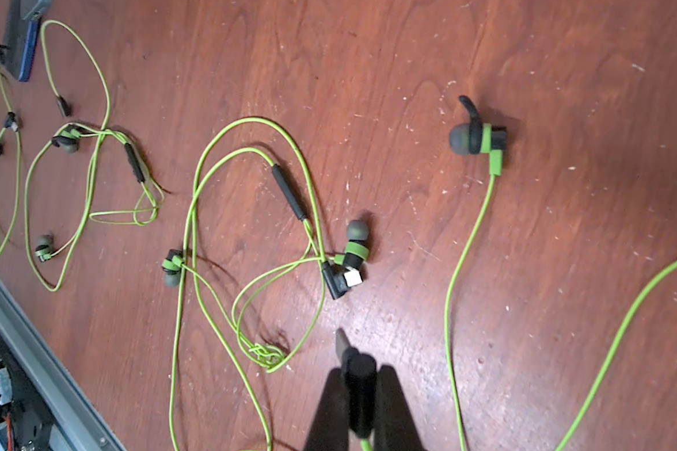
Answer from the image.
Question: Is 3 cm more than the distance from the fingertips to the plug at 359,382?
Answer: Yep.

